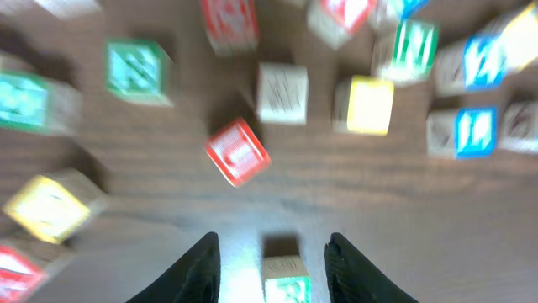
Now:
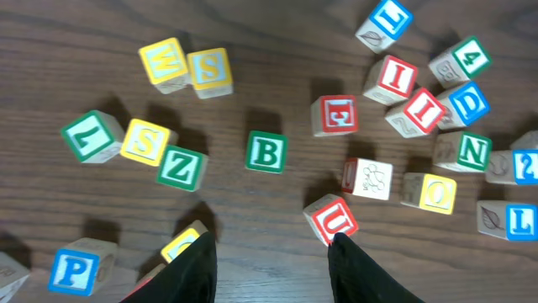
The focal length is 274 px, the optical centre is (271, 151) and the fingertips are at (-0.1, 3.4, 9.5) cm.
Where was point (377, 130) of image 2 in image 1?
[297, 33]
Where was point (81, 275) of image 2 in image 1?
out of view
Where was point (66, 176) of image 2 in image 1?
out of view
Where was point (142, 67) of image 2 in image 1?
out of view
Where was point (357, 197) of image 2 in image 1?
[267, 121]
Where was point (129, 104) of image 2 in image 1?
out of view
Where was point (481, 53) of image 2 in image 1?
out of view
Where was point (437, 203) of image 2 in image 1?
[370, 118]
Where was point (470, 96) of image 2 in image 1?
out of view
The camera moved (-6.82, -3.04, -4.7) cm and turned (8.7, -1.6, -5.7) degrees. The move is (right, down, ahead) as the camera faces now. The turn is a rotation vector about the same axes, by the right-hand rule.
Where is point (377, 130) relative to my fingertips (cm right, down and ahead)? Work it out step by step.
Same point in image 1: (297, 33)
Lens distortion: small
Corrected for the turn = (297, 33) rotated by (-8.7, 1.6, 5.7) degrees = (312, 83)
Disparity in x = 312 − 377 = -65 px
Pixels from centre = 312 − 271 = 41 px
Depth = (focal length × move right − pixels from centre × move ahead) / disparity = (274 × (-6.82) − 41 × (-4.7)) / (-65) = (-1868.68 − (-192.7)) / (-65) = -1675.98 / (-65) = 25.8 cm
Right of the camera = (x − centre x) × depth / focal length = (377 − 271) × 25.8 / 274 = 10.0 cm
Down from the camera = (y − centre y) × depth / focal length = (130 − 151) × 25.8 / 274 = -2.0 cm
From the fingertips = (right, down, depth) − fingertips = (10.0, -2.0, 25.8) − (-0.1, 3.4, 9.5) = (10.1, -5.4, 16.3) cm
Is that point where the fingertips would close? no
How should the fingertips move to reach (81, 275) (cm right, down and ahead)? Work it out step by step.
Same point in image 1: out of view, so can't triangulate
Depth ≈ 19.5 cm
Right of the camera ≈ -13.7 cm
Down from the camera ≈ 8.9 cm
From the fingertips = (right, down, depth) − fingertips = (-13.7, 8.9, 19.5) − (-0.1, 3.4, 9.5) = (-13.6, 5.5, 10.0) cm
Is that point where the fingertips would close? no
